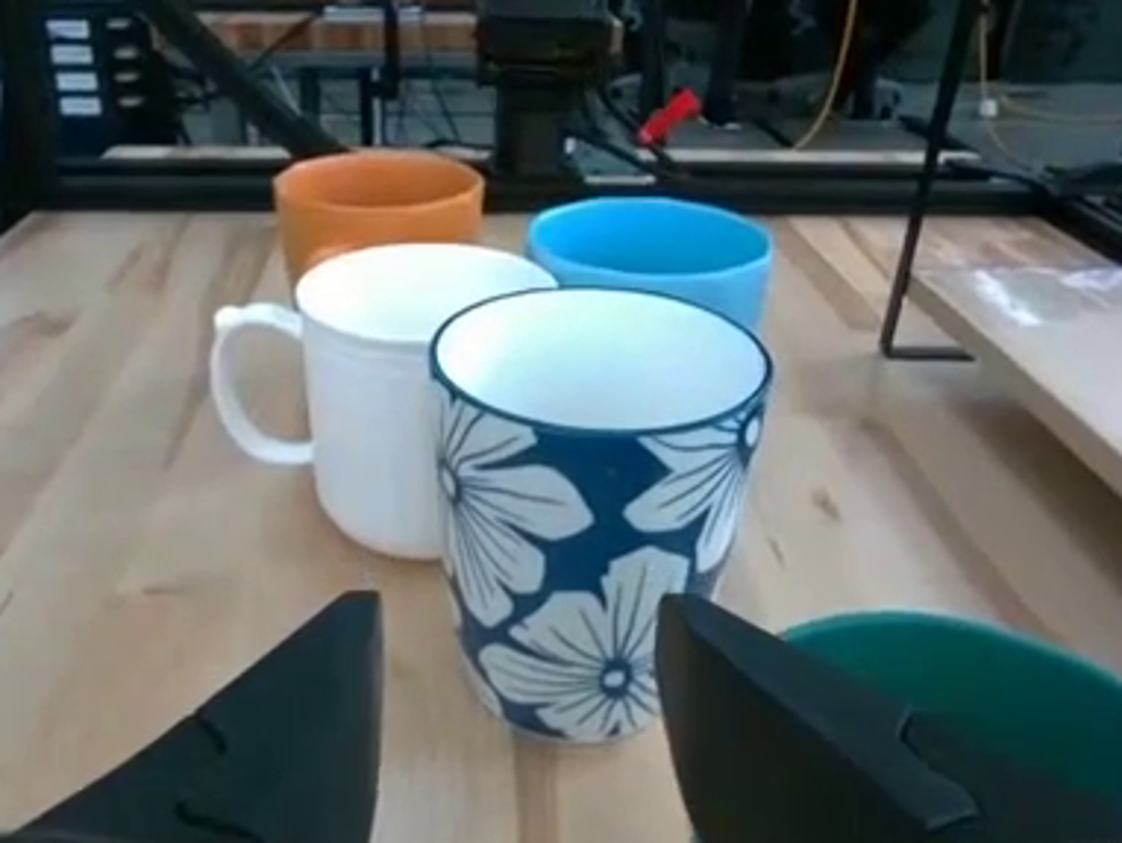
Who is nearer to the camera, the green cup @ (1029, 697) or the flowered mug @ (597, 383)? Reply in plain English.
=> It looks like the green cup is nearer.
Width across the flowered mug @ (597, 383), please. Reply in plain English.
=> 71 mm or so.
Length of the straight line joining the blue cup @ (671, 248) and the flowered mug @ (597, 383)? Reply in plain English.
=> 140 mm
